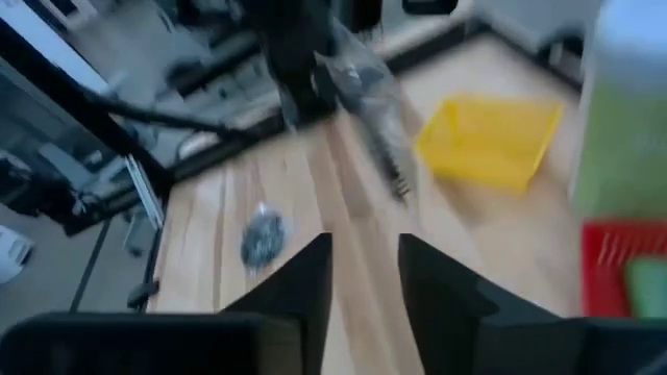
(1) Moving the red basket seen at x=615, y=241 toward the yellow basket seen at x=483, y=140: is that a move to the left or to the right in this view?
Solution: Left
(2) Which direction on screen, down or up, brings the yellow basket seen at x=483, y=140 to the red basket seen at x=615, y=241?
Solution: Down
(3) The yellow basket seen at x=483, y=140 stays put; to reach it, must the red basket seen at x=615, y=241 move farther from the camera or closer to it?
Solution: Farther
